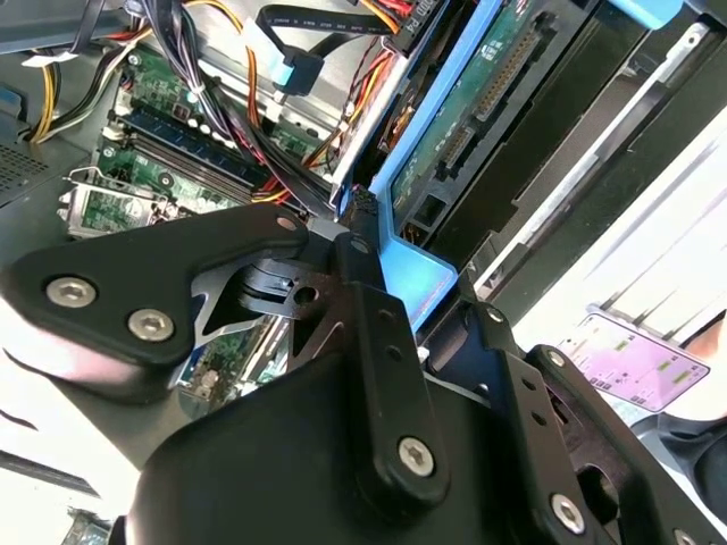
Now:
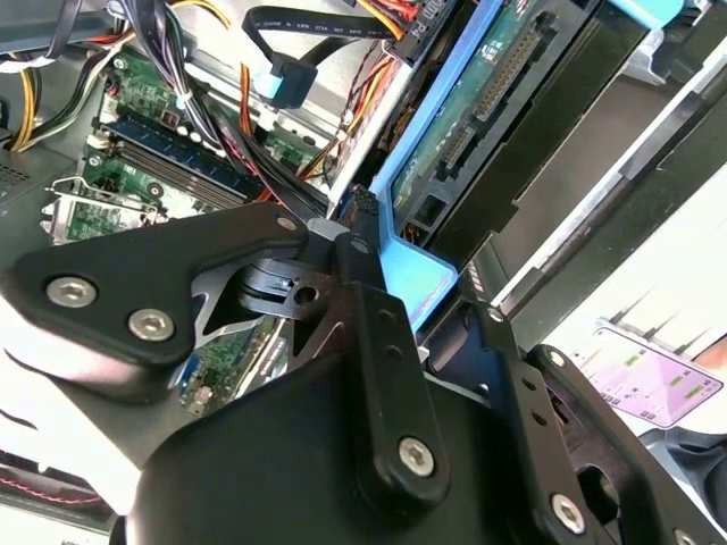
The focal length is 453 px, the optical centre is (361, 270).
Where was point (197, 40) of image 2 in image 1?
[207, 37]
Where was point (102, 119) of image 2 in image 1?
[118, 112]
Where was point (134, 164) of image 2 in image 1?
[146, 154]
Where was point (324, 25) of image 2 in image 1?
[328, 22]
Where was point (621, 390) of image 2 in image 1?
[612, 375]
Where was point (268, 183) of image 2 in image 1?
[275, 170]
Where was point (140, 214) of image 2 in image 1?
[151, 203]
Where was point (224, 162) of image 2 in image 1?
[232, 153]
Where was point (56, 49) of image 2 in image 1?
[80, 44]
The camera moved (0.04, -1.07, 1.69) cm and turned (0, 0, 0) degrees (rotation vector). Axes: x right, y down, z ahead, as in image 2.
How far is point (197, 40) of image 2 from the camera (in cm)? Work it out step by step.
Same point in image 1: (207, 37)
Lens distortion: small
Corrected for the turn = (207, 37) rotated by (0, 0, 0) degrees = (207, 37)
Parallax in x = 207 − 197 = 10 px
Pixels from centre = 207 − 361 = -154 px
Depth = (focal length × move right − pixels from centre × move ahead) / parallax = (453 × 0.04 − (-154) × 1.69) / 10 = (18.12 − (-260.26)) / 10 = 278.38 / 10 = 27.8 cm
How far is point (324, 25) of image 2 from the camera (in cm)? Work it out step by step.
Same point in image 1: (328, 22)
Lens distortion: small
Corrected for the turn = (328, 22) rotated by (0, 0, 0) degrees = (328, 22)
Parallax in x = 328 − 324 = 4 px, too small to triangulate
Depth by eye ≈ 17.8 cm
